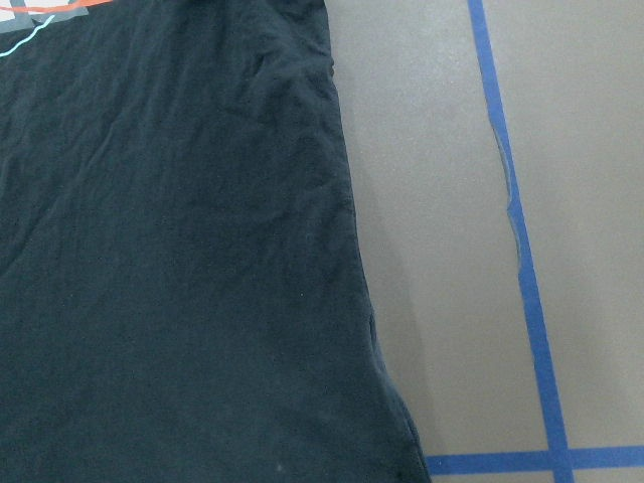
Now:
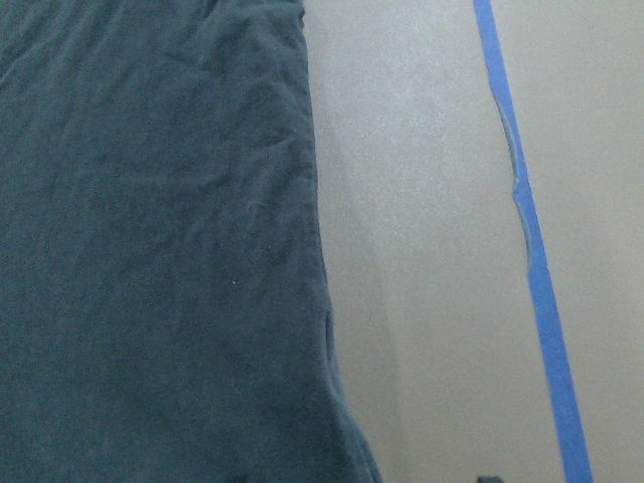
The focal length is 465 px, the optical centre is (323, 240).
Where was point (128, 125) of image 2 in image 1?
[207, 174]
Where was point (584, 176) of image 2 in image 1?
[564, 191]
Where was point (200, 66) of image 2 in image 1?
[255, 120]
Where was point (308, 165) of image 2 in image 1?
[347, 202]
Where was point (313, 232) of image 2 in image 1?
[355, 257]
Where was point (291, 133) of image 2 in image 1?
[332, 176]
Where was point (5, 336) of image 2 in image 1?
[148, 341]
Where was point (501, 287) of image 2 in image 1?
[498, 285]
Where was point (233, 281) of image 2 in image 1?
[301, 294]
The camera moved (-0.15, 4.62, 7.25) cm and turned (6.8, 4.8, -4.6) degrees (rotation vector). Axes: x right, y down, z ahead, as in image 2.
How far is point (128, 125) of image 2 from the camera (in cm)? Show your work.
Match in image 1: (207, 174)
Lens distortion: small
With the camera's turn undone = (207, 174) rotated by (-6.8, -4.8, 4.6) degrees = (170, 218)
Disparity in y = 218 - 125 = 93 px
Pixels from centre = 218 - 240 = -22 px
Depth = (focal length * move down - pixels from centre * move ahead) / disparity = (465 * 4.62 - (-22) * 7.25) / 93 = (2148.3 - (-159.5)) / 93 = 2307.8 / 93 = 24.8 cm
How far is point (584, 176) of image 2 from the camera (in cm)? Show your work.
Match in image 1: (564, 191)
Lens distortion: small
With the camera's turn undone = (564, 191) rotated by (-6.8, -4.8, 4.6) degrees = (517, 264)
Disparity in y = 264 - 176 = 88 px
Pixels from centre = 264 - 240 = 24 px
Depth = (focal length * move down - pixels from centre * move ahead) / disparity = (465 * 4.62 - 24 * 7.25) / 88 = (2148.3 - 174) / 88 = 1974.3 / 88 = 22.4 cm
